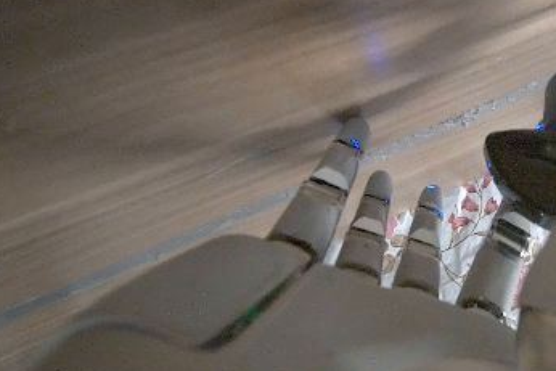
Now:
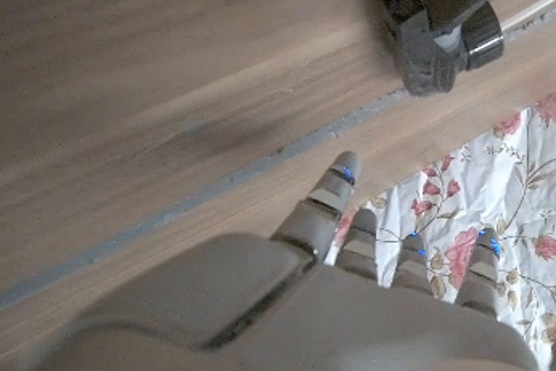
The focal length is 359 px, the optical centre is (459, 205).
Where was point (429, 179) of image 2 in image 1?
[469, 194]
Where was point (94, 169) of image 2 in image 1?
[171, 186]
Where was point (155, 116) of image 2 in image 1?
[229, 144]
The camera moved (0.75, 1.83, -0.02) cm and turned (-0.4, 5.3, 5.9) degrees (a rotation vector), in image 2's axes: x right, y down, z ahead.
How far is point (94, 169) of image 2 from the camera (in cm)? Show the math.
In image 1: (171, 186)
Lens distortion: small
With the camera's turn undone = (171, 186) rotated by (0.4, -5.3, -5.9) degrees = (111, 216)
Shift in y = 216 − 169 = 47 px
Pixels from centre = 216 − 205 = 11 px
Depth = (focal length × move down − pixels from centre × move ahead) / shift = (359 × 1.83 − 11 × (-0.02)) / 47 = (656.97 − (-0.22)) / 47 = 657.19 / 47 = 14.0 cm
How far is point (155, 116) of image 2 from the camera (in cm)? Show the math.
In image 1: (229, 144)
Lens distortion: small, but non-square pixels can throw off triangulation
Depth ≈ 14.0 cm
